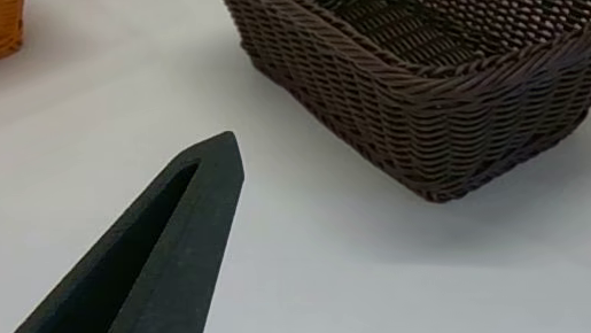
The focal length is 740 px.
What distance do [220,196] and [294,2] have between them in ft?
1.078

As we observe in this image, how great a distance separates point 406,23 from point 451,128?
23.0 cm

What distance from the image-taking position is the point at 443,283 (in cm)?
37.0

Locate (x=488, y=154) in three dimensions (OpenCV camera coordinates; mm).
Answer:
(107, -7, 399)

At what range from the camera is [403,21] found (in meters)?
0.584

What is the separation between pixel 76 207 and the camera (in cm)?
46.3

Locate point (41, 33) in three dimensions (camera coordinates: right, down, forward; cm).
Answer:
(-19.5, -10.5, 64.6)

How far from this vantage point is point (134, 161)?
1.615 feet

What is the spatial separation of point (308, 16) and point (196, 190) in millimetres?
320

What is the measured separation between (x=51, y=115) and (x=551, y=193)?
34.0cm

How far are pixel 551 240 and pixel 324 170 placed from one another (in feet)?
0.476

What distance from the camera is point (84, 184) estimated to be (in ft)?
1.575

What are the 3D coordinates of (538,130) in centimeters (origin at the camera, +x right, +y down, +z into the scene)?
(14.0, -2.1, 41.1)

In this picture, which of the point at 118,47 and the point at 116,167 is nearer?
the point at 116,167

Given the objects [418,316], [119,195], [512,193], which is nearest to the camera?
[418,316]

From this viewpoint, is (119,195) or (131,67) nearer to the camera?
(119,195)

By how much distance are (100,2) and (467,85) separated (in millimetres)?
427

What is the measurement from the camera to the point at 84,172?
0.489m

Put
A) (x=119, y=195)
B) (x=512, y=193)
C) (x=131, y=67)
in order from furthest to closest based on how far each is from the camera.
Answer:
(x=131, y=67)
(x=119, y=195)
(x=512, y=193)

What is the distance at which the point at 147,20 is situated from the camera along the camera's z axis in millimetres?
648

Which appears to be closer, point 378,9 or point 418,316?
point 418,316

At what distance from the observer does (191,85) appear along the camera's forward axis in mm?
557

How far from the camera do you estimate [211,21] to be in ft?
2.071
